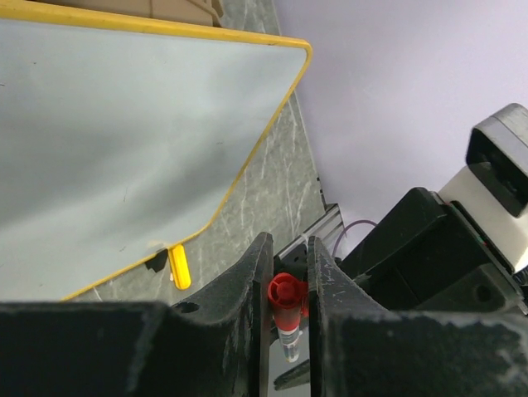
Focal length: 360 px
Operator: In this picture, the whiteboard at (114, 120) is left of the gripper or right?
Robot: Left
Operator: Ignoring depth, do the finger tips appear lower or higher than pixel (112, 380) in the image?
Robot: Higher
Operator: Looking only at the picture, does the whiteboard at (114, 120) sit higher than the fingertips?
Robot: Yes
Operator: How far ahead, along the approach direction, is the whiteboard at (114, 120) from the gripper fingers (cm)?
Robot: Approx. 8.7 cm
